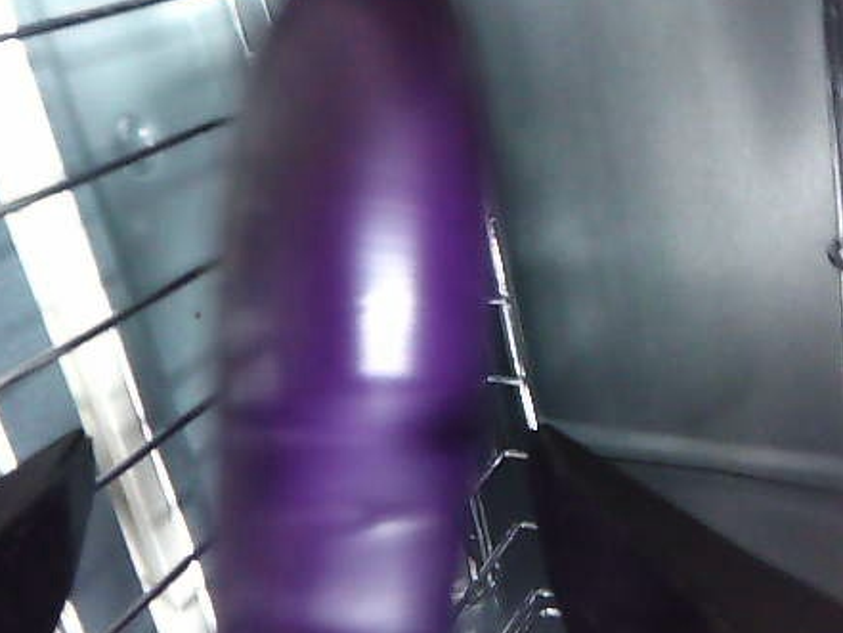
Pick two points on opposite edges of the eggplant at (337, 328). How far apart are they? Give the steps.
Actual size: about 3.7 cm
Opposite edges: (222, 326), (484, 331)
Size in the image = sqrt((484 - 222)^2 + (331 - 326)^2) = 262 px
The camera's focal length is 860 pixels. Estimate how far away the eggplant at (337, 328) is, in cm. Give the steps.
Distance = focal length * actual size / size in the image = 860 * 3.7 / 262 = 12.1 cm
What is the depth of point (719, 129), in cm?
23.4
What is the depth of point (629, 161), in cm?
24.9
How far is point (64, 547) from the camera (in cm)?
10.9
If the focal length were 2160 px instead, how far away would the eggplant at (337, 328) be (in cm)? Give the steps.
Distance = focal length * actual size / size in the image = 2160 * 3.7 / 262 = 30.5 cm
